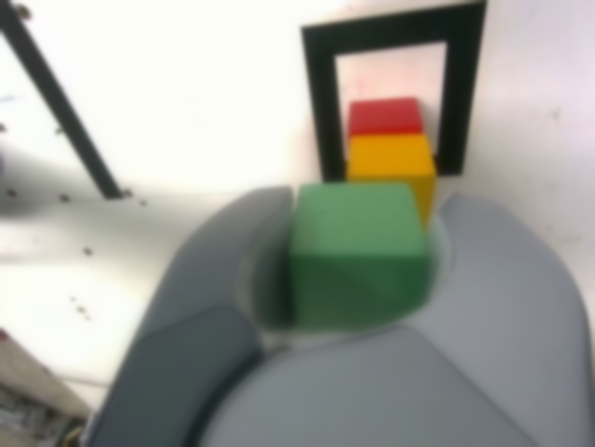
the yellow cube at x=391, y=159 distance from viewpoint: 17 cm.
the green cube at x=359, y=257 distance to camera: 10 cm.
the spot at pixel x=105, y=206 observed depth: 32 cm.
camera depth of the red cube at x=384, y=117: 20 cm.
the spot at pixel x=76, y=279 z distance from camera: 39 cm.
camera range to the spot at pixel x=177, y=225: 32 cm.
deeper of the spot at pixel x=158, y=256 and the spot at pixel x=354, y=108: The spot at pixel x=158, y=256.
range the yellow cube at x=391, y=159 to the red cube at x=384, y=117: 4 cm.
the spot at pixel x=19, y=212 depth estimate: 34 cm.
